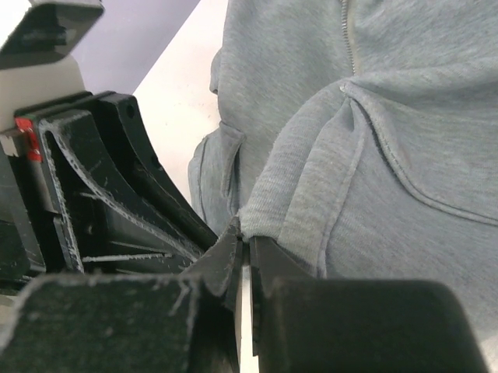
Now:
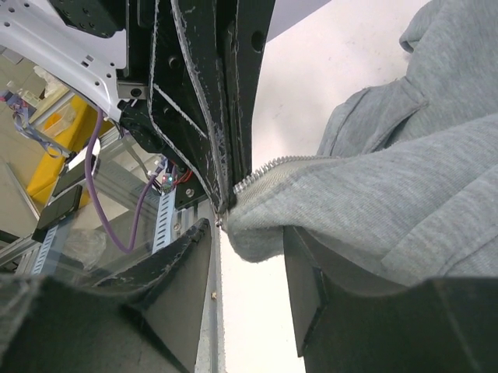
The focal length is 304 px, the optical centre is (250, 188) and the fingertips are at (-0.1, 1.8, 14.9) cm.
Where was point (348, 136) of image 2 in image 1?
[209, 184]
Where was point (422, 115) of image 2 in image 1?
[246, 146]
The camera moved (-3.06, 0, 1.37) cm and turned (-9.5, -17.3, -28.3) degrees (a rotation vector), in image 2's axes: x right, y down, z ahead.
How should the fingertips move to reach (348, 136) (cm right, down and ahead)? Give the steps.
Same point in image 1: (209, 184)
Lens distortion: small
Corrected for the turn = (209, 184) rotated by (9.5, 17.3, 28.3) degrees = (318, 138)
Parallax in x = 318 - 348 = -30 px
Pixels from centre = 318 - 250 = 68 px
Depth = (focal length · move right - pixels from centre · move ahead) / parallax = (304 · (-3.06) - 68 · 1.37) / (-30) = (-930.24 - 93.16) / (-30) = -1023.4 / (-30) = 34.1 cm
Right of the camera = (x - centre x) · depth / focal length = (348 - 250) · 34.1 / 304 = 11.0 cm
Down from the camera = (y - centre y) · depth / focal length = (136 - 188) · 34.1 / 304 = -5.8 cm
From the fingertips = (right, down, depth) - fingertips = (11.0, -5.8, 34.1) - (-0.1, 1.8, 14.9) = (11.1, -7.6, 19.2) cm
Between the fingers? no
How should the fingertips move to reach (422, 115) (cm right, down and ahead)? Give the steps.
Same point in image 1: (246, 146)
Lens distortion: small
Corrected for the turn = (246, 146) rotated by (9.5, 17.3, 28.3) degrees = (374, 118)
Parallax in x = 374 - 422 = -48 px
Pixels from centre = 374 - 250 = 124 px
Depth = (focal length · move right - pixels from centre · move ahead) / parallax = (304 · (-3.06) - 124 · 1.37) / (-48) = (-930.24 - 169.88) / (-48) = -1100.12 / (-48) = 22.9 cm
Right of the camera ≈ 13.1 cm
Down from the camera ≈ -5.6 cm
From the fingertips = (right, down, depth) - fingertips = (13.1, -5.6, 22.9) - (-0.1, 1.8, 14.9) = (13.2, -7.4, 8.0) cm
Between the fingers? no
